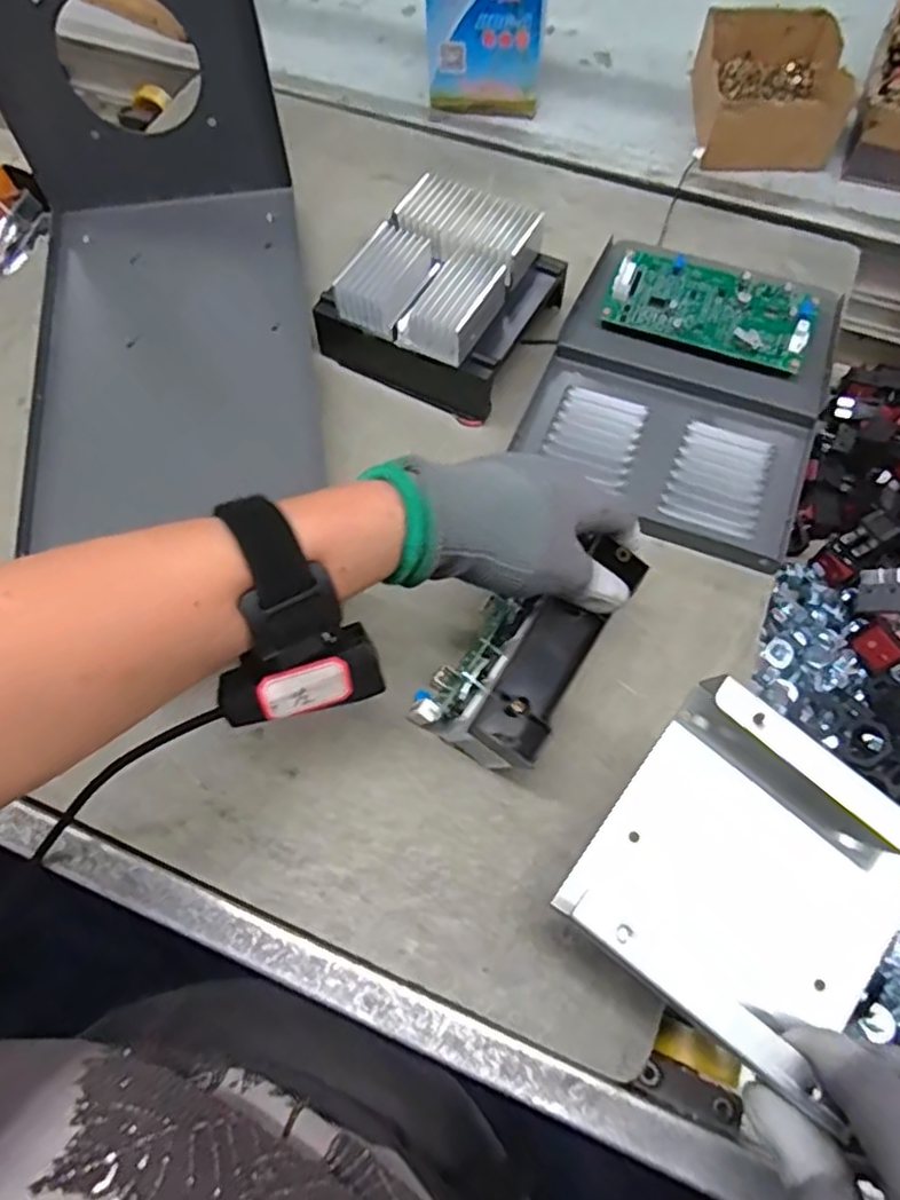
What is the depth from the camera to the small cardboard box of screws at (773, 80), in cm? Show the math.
Edges: (690, 87), (857, 87)
True size across the line of sight ~ 13.8 cm
Size in the image = 857 - 690 = 167 px
Focal length ~ 720 px
Distance = focal length * true size / size in the image = 720 * 13.8 / 167 = 59.5 cm
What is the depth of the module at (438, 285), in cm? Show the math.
Edges: (506, 199), (384, 385)
True size across the line of sight ~ 15.2 cm
Size in the image = sqrt((506 - 384)**2 + (385 - 199)**2) = 222 px
Distance = focal length * true size / size in the image = 720 * 15.2 / 222 = 49.3 cm
